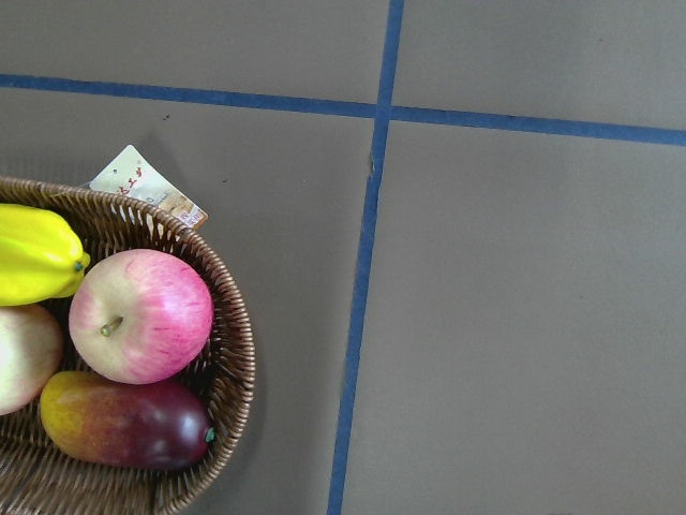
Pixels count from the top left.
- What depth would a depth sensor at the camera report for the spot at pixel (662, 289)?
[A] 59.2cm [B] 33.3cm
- B
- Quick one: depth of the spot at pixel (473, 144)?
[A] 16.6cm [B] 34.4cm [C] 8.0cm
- B
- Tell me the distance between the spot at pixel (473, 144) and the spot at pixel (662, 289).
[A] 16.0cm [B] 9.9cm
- A
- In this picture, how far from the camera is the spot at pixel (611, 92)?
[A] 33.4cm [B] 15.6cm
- A
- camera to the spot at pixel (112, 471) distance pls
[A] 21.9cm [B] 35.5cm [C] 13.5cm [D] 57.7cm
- B
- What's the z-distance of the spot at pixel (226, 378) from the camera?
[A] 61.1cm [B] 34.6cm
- B
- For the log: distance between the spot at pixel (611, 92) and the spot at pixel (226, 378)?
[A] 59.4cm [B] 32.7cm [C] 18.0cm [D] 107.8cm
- B
